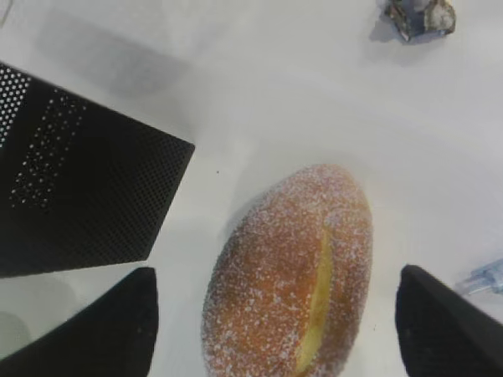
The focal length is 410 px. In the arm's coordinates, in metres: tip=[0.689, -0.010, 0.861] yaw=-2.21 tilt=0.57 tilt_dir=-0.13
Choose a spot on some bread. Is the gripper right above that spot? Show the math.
Bread: pixel (288, 283)
Going straight down, the gripper lands at: (298, 285)
Gap right in the picture ≈ -0.004 m
Gap up in the picture ≈ 0.000 m
Picture right, in the arm's axes = (cos(yaw), sin(yaw)) = (cos(-2.21), sin(-2.21)) = (-0.597, -0.803)
Picture up, in the arm's axes = (-sin(yaw), cos(yaw)) = (0.803, -0.597)
Move = gap right × picture right + gap up × picture up = -0.004 × (-0.597, -0.803) + 0.000 × (0.803, -0.597) = (0.002, 0.003) m
Goal = tip + move = (0.689, -0.010) + (0.002, 0.003) = (0.691, -0.007) m
Distance to move = √(0.002² + 0.003²) = 0.004 m
Lined up (within 0.02 m)? 0.004 < 0.02, so yes
